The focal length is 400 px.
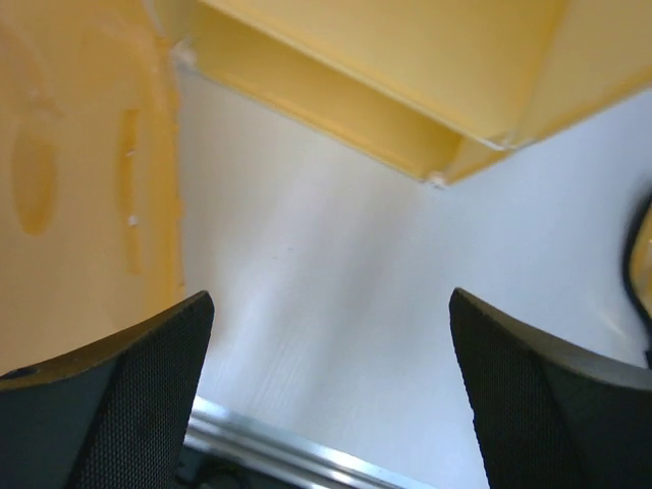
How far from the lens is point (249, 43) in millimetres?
481

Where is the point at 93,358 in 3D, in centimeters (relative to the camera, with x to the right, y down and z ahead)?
(-5.1, 2.4, 8.5)

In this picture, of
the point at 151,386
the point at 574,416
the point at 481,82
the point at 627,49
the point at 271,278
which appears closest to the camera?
the point at 574,416

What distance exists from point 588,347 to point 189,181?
54.1cm

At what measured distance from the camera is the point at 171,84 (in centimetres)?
44.0

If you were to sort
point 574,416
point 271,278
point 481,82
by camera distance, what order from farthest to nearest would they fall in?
1. point 271,278
2. point 481,82
3. point 574,416

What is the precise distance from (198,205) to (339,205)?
166 millimetres

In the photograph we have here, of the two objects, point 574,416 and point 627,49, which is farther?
point 627,49

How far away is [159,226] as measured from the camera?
1.405ft

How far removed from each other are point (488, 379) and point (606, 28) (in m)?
0.29

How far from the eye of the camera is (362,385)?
46.6 centimetres

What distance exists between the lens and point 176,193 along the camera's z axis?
456 millimetres

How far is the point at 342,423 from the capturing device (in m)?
0.46

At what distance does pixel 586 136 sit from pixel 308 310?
44.8 centimetres

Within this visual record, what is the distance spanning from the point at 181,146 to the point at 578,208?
0.51m

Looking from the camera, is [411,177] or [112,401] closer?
[112,401]

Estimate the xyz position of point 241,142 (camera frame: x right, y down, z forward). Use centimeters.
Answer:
(-10.7, -12.4, 47.5)

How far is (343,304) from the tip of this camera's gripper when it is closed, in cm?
32.8

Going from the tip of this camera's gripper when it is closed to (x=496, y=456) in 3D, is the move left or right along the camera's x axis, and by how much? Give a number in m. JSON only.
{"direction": "right", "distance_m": 0.045}

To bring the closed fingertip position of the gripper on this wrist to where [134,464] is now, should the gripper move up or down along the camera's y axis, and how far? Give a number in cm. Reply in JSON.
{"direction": "down", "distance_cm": 3.2}

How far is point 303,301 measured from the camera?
1.532ft

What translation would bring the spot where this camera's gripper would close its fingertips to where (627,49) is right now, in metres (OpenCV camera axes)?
(0.185, -0.141, 0.096)

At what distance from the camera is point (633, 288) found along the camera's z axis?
523 millimetres

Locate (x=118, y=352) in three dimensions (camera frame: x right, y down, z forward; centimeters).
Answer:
(-4.6, 2.3, 8.6)

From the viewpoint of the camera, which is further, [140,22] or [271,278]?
[271,278]

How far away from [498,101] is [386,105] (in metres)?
0.18

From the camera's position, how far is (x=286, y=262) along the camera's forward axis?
18.45 inches
